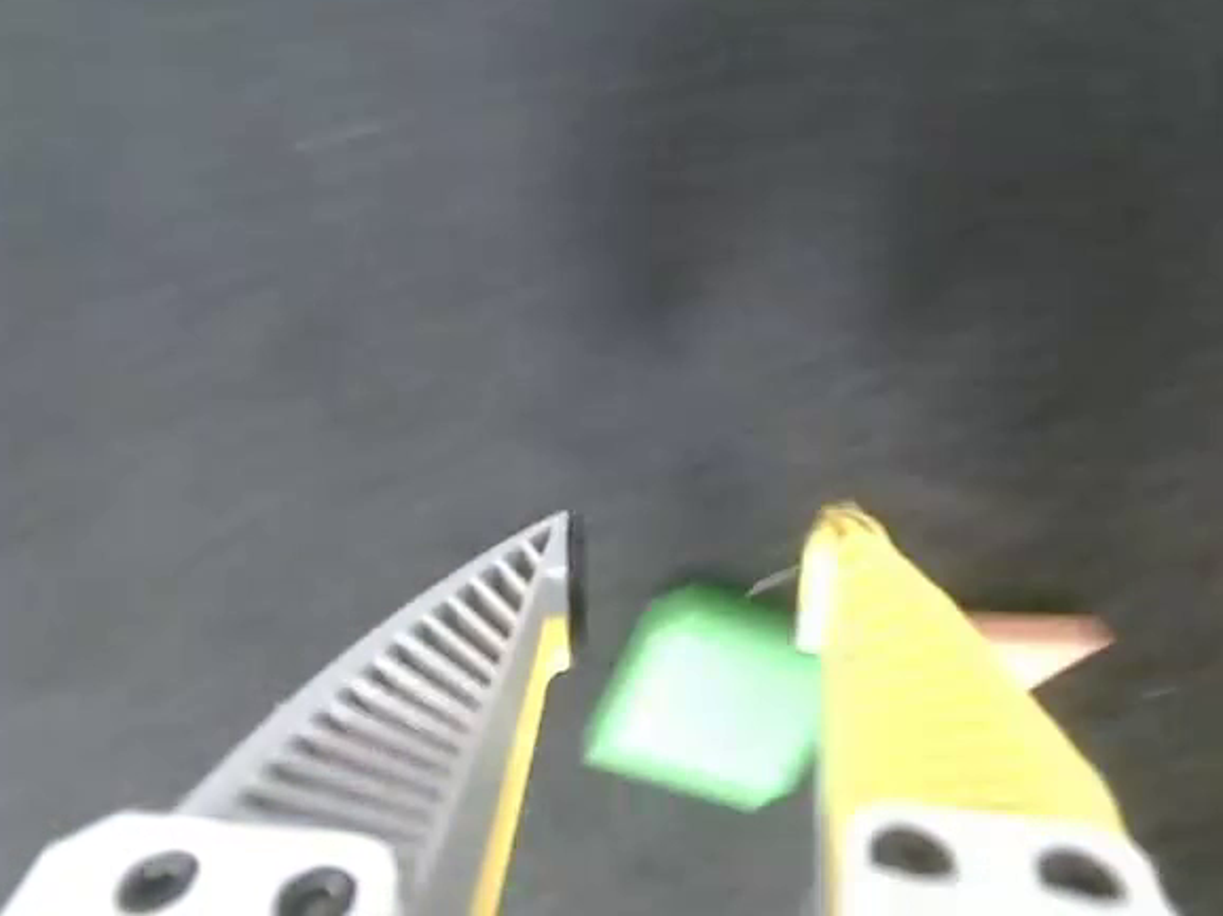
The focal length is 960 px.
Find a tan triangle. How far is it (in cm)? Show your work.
Location: (1050, 642)
Edges: (1040, 684), (1042, 615)
Size in the image = sqrt((1042 - 1040)^2 + (684 - 615)^2) = 69 px
Physical size ≈ 1.2 cm
Depth = focal length * physical size / size in the image = 960 * 1.2 / 69 = 16.7 cm
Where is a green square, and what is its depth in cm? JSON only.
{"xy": [705, 701], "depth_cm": 16.3}
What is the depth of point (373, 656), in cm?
9.9
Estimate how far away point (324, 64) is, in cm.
12.9
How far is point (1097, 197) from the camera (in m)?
0.132
